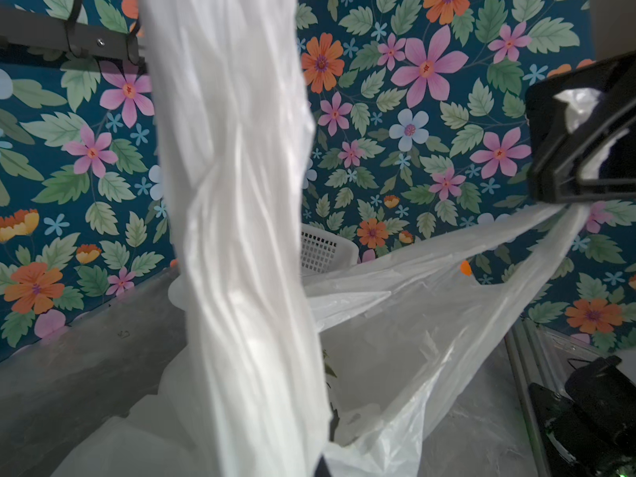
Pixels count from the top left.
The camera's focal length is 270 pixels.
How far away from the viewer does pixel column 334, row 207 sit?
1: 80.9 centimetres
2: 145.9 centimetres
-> 1
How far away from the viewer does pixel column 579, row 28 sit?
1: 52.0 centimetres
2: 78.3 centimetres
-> 1
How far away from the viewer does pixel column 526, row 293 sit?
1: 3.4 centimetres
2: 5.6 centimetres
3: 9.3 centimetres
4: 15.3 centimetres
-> 4
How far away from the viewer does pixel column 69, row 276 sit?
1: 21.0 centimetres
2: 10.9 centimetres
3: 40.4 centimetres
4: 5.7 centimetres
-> 3
